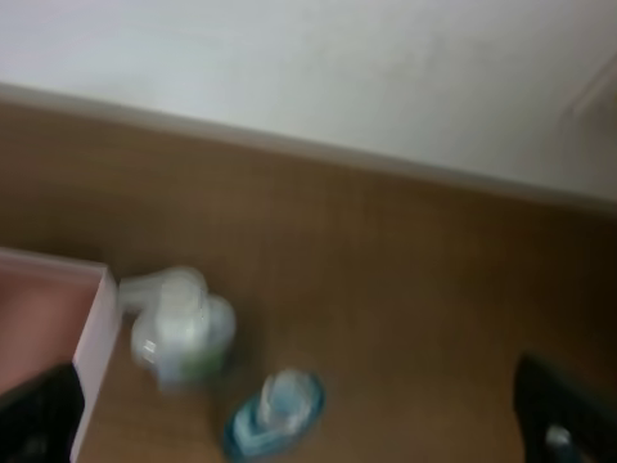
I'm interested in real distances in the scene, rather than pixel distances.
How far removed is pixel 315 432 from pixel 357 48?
417mm

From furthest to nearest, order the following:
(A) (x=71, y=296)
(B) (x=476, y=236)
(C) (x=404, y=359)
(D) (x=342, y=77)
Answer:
(B) (x=476, y=236)
(D) (x=342, y=77)
(C) (x=404, y=359)
(A) (x=71, y=296)

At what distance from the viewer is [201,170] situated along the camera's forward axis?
0.536 meters

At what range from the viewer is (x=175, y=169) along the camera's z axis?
0.529 m

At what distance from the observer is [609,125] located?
554 mm

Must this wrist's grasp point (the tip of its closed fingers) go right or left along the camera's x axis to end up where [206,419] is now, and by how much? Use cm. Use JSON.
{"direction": "left", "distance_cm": 8.9}

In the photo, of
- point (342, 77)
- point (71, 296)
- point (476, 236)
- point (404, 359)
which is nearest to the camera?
point (71, 296)

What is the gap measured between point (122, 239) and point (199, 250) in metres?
0.088

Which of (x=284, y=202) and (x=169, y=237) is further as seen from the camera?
(x=284, y=202)

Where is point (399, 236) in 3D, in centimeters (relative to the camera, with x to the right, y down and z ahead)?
(11.6, 0.6, 54.7)

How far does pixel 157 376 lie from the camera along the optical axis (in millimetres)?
389

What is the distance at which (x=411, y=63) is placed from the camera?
0.499 metres

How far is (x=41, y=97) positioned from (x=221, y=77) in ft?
0.838

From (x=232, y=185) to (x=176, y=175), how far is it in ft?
0.235

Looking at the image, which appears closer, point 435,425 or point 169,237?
point 435,425

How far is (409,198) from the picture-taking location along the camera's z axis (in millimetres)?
586

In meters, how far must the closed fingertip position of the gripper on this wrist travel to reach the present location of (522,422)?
0.053

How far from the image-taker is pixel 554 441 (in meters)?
0.084

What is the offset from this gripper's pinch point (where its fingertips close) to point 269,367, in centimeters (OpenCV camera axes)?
(-3.4, 10.3, 32.7)

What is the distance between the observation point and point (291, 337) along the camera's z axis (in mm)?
443

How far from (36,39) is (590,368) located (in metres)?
0.783

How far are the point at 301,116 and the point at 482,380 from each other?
0.394 metres

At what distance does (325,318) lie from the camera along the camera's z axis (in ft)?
1.520

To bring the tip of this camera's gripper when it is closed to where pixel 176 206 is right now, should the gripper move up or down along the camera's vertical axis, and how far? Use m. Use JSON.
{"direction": "up", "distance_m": 0.065}

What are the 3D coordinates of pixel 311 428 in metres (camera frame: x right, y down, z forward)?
(0.003, 0.189, 0.399)

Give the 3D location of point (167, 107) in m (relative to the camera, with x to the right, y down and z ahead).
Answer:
(-0.202, -0.178, 0.584)

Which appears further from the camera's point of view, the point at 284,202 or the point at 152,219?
the point at 284,202
